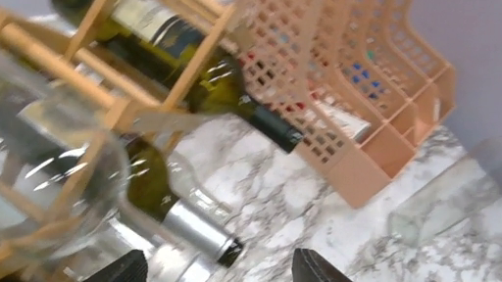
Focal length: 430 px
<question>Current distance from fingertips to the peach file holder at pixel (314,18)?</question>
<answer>That's about 447 mm.</answer>
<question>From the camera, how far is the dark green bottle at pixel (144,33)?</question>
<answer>Around 408 mm.</answer>
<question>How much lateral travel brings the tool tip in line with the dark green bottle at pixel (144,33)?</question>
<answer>About 82 mm to the left.</answer>
